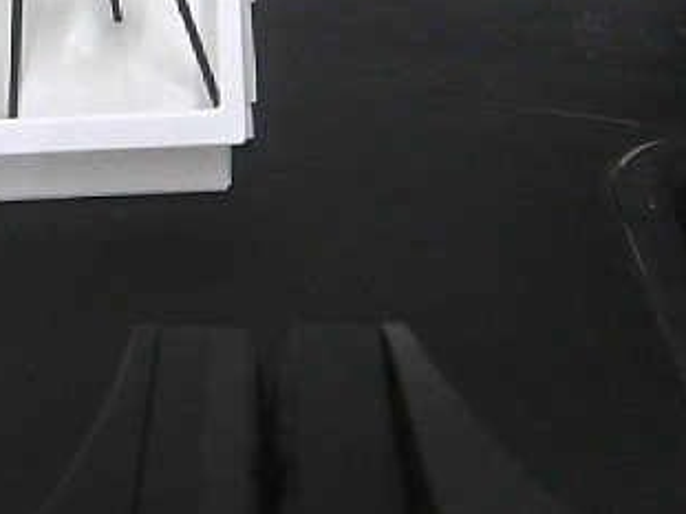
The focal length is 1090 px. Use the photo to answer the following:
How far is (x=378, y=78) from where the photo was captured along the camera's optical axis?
0.639 metres

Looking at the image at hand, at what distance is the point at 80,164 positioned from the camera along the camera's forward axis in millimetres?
545

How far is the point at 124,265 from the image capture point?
0.536 meters

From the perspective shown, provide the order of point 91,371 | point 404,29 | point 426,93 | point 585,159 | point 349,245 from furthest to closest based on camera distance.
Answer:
1. point 404,29
2. point 426,93
3. point 585,159
4. point 349,245
5. point 91,371

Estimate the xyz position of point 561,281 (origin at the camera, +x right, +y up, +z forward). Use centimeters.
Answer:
(10.2, -1.1, 52.8)

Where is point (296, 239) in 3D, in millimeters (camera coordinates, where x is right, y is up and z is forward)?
(-23, 9, 548)

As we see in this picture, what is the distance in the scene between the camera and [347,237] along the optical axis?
550mm

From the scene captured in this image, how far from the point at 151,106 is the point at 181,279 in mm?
137

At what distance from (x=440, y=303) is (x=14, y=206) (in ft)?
0.741

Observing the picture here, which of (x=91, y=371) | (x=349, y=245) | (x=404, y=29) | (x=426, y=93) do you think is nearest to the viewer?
(x=91, y=371)

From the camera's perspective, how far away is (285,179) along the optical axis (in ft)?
1.901

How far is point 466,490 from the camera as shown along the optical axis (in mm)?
89

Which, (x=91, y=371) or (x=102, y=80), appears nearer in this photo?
(x=91, y=371)

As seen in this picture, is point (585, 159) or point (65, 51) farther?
point (65, 51)

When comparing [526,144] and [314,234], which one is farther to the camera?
[526,144]

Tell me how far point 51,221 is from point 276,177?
0.390ft

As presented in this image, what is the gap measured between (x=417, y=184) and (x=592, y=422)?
15.8 cm

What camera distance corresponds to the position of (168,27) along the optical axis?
0.671 meters

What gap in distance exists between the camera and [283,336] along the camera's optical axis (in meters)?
0.507

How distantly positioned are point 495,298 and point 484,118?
13.3 cm

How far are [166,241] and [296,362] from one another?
44.7 cm

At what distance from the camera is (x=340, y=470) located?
0.096 meters

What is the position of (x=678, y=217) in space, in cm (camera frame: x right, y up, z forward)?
(17.4, 2.2, 58.8)
